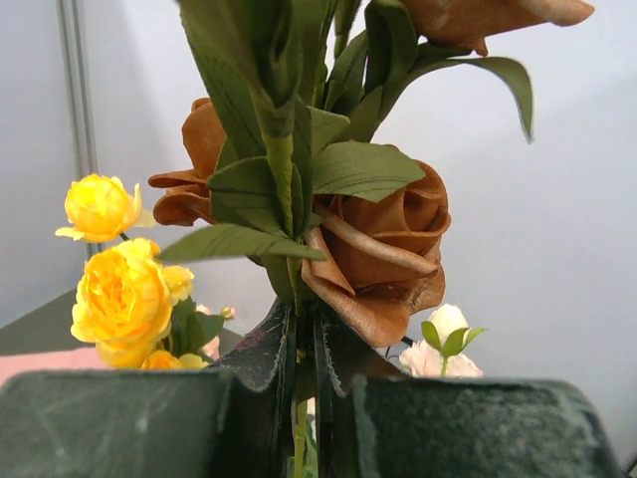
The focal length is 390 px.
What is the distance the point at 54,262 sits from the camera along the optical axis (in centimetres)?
87.7

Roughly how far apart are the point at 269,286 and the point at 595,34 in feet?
2.197

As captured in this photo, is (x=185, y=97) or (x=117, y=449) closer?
(x=117, y=449)

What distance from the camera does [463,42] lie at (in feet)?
0.373

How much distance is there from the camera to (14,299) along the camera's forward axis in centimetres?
81.8

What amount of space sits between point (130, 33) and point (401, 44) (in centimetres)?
78.6

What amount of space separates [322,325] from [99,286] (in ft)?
0.498

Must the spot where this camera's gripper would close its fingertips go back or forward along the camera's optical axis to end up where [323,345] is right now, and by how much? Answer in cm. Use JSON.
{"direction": "back", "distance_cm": 5.8}

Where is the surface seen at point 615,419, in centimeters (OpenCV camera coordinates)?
(50.7, 30.2, 65.8)

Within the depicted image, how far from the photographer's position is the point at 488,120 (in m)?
0.558

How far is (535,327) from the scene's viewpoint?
64.9cm

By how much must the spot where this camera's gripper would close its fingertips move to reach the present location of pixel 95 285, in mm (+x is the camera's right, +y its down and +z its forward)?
(-113, 2, 54)

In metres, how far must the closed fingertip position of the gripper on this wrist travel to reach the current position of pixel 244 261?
0.695

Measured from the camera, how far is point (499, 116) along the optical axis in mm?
550

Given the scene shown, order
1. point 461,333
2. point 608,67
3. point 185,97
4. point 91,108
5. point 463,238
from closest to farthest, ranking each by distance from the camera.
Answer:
point 461,333, point 608,67, point 463,238, point 185,97, point 91,108

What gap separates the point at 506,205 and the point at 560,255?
0.373 ft

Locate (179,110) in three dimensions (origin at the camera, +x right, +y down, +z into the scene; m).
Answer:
(-0.267, -0.255, 0.748)

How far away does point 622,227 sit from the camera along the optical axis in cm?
54.5

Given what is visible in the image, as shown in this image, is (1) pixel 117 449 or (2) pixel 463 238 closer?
(1) pixel 117 449

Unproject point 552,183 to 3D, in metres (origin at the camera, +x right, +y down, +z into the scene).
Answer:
(0.338, -0.084, 0.558)

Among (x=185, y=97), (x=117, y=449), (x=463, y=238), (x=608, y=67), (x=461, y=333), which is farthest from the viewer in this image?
(x=185, y=97)

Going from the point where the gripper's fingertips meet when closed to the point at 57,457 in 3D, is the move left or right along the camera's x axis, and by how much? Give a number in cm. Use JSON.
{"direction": "left", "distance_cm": 1.6}

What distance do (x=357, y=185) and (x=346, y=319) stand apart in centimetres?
3.7

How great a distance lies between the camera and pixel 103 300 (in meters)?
0.200

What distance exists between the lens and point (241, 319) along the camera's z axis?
896mm

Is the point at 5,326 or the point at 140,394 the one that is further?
the point at 5,326

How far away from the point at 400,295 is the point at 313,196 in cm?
3.9
